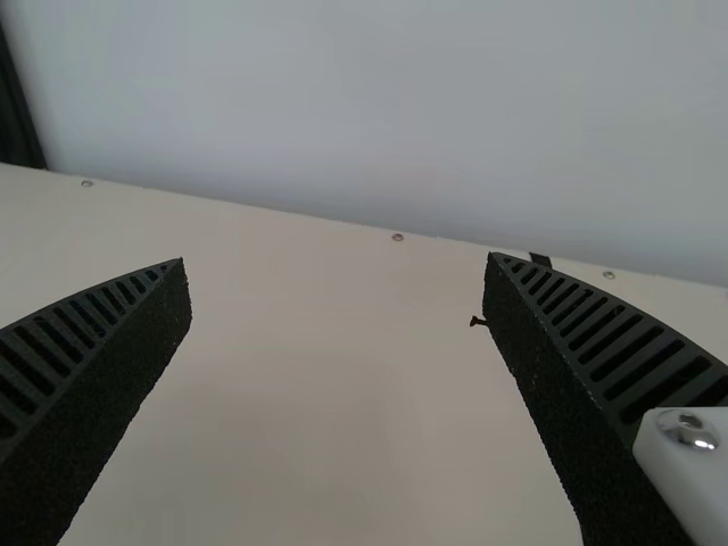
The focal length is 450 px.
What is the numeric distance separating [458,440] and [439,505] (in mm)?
53

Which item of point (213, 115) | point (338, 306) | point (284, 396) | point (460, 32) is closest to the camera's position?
point (284, 396)

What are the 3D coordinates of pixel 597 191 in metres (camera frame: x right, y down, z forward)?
(0.291, -0.101, 0.555)

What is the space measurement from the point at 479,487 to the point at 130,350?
0.27 meters

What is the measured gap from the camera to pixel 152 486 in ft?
0.92

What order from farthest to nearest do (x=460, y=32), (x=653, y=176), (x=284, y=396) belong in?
(x=653, y=176) → (x=460, y=32) → (x=284, y=396)

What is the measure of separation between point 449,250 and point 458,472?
0.30m

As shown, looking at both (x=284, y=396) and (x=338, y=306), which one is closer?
(x=284, y=396)

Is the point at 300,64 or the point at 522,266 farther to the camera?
the point at 300,64

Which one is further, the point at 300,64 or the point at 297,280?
the point at 300,64

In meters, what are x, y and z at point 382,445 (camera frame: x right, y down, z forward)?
(0.013, 0.124, 0.320)

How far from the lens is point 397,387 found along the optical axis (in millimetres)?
365

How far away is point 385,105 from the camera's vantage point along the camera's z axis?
1.801ft

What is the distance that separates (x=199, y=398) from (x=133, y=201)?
1.213ft

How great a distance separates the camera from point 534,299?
97mm

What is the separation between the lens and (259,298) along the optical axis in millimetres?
449

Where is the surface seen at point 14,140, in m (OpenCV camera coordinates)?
(-0.516, -0.194, 0.650)

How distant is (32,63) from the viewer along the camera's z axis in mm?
612

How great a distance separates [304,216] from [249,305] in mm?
198

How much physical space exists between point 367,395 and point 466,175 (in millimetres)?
339

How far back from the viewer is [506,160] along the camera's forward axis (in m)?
0.56

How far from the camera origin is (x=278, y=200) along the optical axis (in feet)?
2.13

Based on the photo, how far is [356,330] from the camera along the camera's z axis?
1.379 ft
